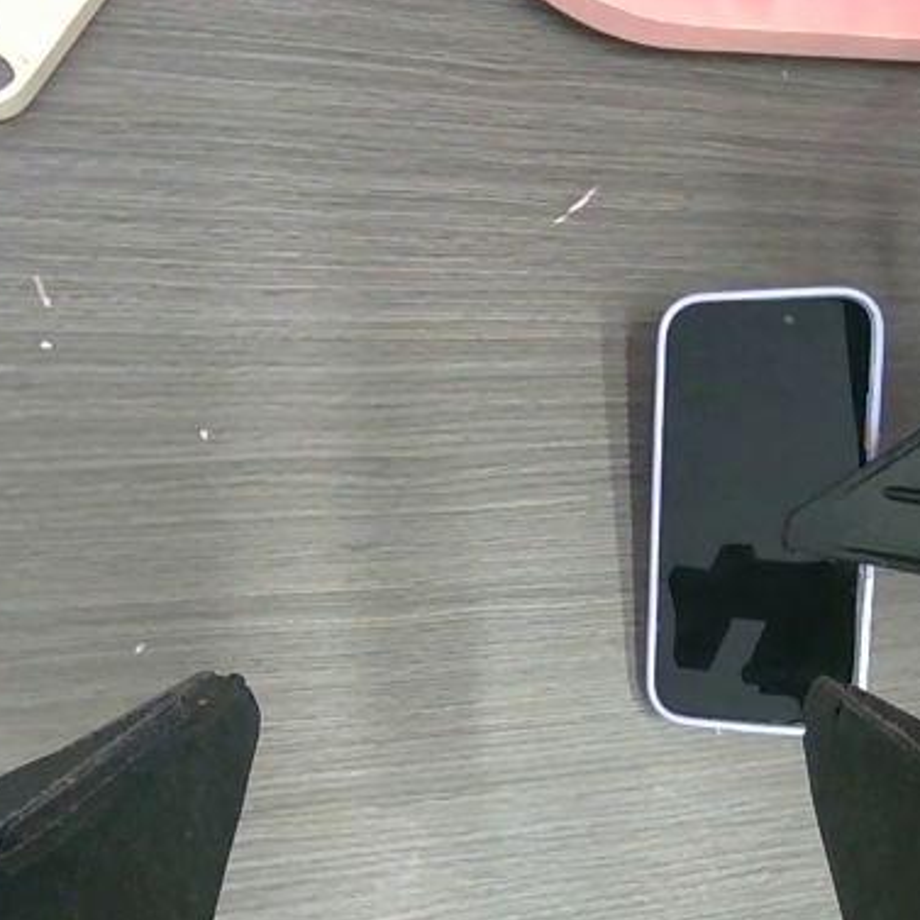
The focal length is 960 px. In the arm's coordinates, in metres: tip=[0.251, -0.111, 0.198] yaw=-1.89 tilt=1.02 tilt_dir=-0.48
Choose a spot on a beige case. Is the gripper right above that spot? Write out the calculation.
Beige case: pixel (23, 30)
Where the gripper would land: (388, 700)
Error right in the image ~ -0.124 m
Error up in the image ~ 0.215 m
Image right, in the arm's axes = (cos(yaw), sin(yaw)) = (cos(-1.89), sin(-1.89)) = (-0.314, -0.949)
Image up, in the arm's axes = (-sin(yaw), cos(yaw)) = (0.949, -0.314)
Move = error right * image right + error up * image up = -0.124 * (-0.314, -0.949) + 0.215 * (0.949, -0.314) = (0.243, 0.050) m
Target = tip + move = (0.251, -0.111) + (0.243, 0.050) = (0.494, -0.061) m
Distance to move = sqrt(0.243**2 + 0.050**2) = 0.248 m
Lined up (within 0.02 m)? 0.248 >= 0.02, so no
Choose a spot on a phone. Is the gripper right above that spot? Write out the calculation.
Phone: pixel (767, 372)
Where the gripper would land: (388, 700)
Error right in the image ~ 0.137 m
Error up in the image ~ 0.122 m
Image right, in the arm's axes = (cos(yaw), sin(yaw)) = (cos(-1.89), sin(-1.89)) = (-0.314, -0.949)
Image up, in the arm's axes = (-sin(yaw), cos(yaw)) = (0.949, -0.314)
Move = error right * image right + error up * image up = 0.137 * (-0.314, -0.949) + 0.122 * (0.949, -0.314) = (0.073, -0.168) m
Target = tip + move = (0.251, -0.111) + (0.073, -0.168) = (0.324, -0.279) m
Distance to move = sqrt(0.073**2 + (-0.168)**2) = 0.183 m
Lined up (within 0.02 m)? 0.183 >= 0.02, so no
